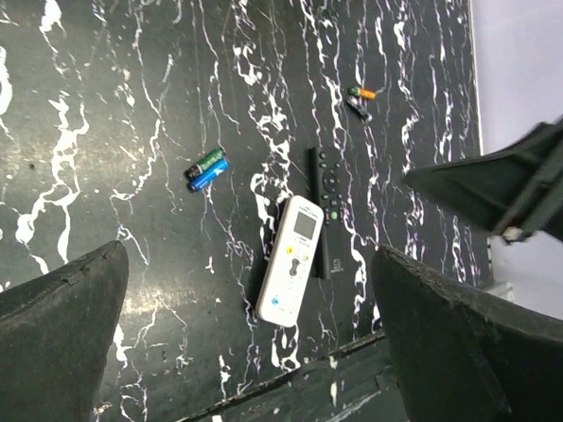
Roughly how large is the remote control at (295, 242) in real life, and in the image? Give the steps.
Real size ~ 13.2 cm
Edge pixels: (273, 322), (308, 199)
Size in the image = sqrt((308 - 273)**2 + (322 - 199)**2) = 128 px
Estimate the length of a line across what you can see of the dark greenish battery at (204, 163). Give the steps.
Real size ~ 4.6 cm
Edge pixels: (186, 177), (224, 149)
Size in the image = sqrt((224 - 186)**2 + (177 - 149)**2) = 47 px
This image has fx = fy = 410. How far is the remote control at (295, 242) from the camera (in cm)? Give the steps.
Depth = focal length * real size / size in the image = 410 * 13.2 / 128 = 42.3 cm
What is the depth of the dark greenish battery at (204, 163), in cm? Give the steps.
Depth = focal length * real size / size in the image = 410 * 4.6 / 47 = 40.1 cm
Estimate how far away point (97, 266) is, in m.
0.121
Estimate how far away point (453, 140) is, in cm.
69.0
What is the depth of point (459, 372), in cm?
8.5
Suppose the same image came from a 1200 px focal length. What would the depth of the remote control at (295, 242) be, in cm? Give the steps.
Depth = focal length * real size / size in the image = 1200 * 13.2 / 128 = 123.8 cm
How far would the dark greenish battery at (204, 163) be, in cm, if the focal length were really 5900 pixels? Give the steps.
Depth = focal length * real size / size in the image = 5900 * 4.6 / 47 = 577.4 cm
